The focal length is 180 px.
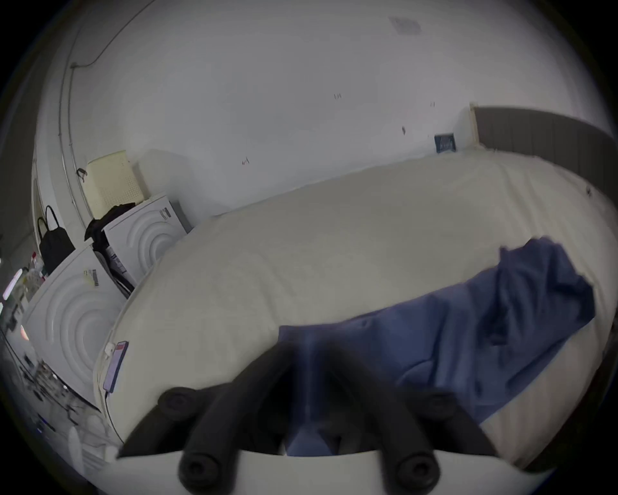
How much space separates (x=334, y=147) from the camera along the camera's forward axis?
0.950 metres

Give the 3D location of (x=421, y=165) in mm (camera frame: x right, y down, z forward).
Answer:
(513, -377, 677)

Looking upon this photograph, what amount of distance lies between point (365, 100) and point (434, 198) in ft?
2.716

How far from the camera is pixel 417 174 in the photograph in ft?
1.913

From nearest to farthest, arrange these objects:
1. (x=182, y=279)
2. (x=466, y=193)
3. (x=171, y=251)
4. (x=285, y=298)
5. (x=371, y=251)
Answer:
(x=285, y=298) → (x=371, y=251) → (x=466, y=193) → (x=182, y=279) → (x=171, y=251)

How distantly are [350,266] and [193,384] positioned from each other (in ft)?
1.007

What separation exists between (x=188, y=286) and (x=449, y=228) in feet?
2.019

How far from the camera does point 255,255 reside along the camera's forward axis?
428mm

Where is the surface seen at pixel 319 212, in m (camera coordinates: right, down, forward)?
(0.030, -0.104, 0.528)

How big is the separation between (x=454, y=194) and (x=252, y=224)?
656mm

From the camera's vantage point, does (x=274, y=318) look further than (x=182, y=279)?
No

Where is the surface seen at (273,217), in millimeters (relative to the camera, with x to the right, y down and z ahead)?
(-128, -108, 635)

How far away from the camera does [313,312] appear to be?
0.781 feet

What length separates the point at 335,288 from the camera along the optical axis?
26.1 centimetres

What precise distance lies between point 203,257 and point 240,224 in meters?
0.228

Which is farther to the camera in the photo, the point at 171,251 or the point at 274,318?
the point at 171,251

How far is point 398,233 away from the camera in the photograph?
319 millimetres

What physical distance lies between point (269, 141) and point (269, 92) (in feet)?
1.006

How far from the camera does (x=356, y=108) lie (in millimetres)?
825

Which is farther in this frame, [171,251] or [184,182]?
[184,182]

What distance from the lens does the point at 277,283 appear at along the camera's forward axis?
0.313 m

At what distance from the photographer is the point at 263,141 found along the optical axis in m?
0.938

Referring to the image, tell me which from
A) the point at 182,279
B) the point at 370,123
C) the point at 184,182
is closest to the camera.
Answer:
the point at 182,279
